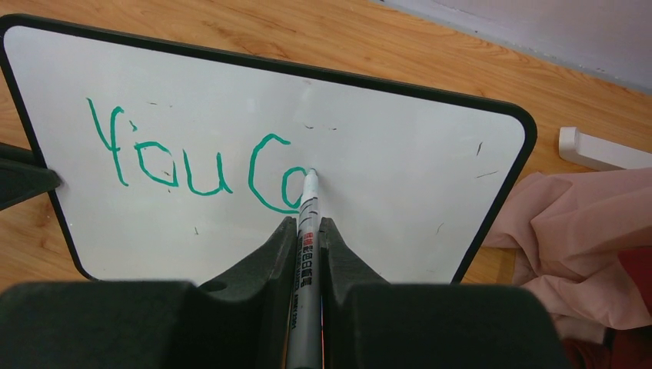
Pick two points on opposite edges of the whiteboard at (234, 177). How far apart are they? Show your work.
Real size ≈ 29.5 cm
Edge pixels: (30, 141), (490, 224)
Size in the image = √((490 - 30)² + (224 - 141)²) = 467 px
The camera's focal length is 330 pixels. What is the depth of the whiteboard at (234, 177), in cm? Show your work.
Depth = focal length · real size / size in the image = 330 · 29.5 / 467 = 20.8 cm
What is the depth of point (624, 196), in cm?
21.7
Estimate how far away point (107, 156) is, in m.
0.209
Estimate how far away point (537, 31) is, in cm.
43.5
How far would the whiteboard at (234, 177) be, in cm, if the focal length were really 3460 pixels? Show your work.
Depth = focal length · real size / size in the image = 3460 · 29.5 / 467 = 218.6 cm
